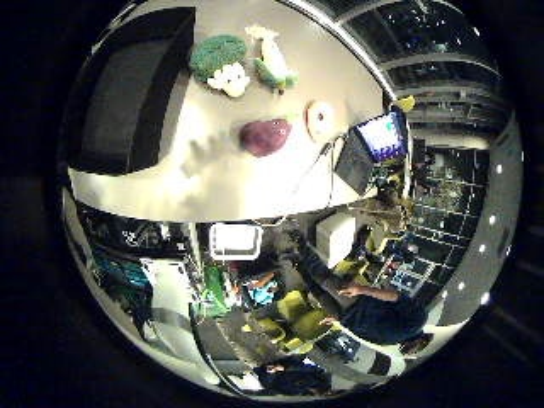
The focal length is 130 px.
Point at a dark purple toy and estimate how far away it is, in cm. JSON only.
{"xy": [264, 136], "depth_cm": 28.3}
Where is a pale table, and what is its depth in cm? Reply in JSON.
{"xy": [213, 182], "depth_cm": 30.4}
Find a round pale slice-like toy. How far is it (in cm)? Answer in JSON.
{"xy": [318, 119], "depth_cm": 44.5}
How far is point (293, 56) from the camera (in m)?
0.382
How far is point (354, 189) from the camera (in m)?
0.649
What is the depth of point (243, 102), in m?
0.324
